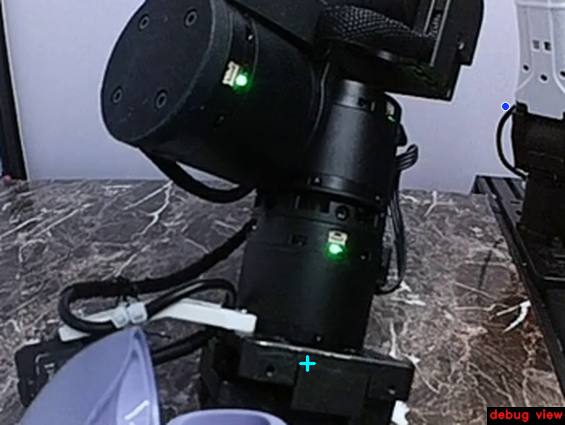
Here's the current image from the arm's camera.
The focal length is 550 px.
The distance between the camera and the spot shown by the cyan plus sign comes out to 17.5 centimeters.
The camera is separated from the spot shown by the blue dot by 70.3 centimeters.
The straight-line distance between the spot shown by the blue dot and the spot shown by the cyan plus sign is 63.5 centimeters.
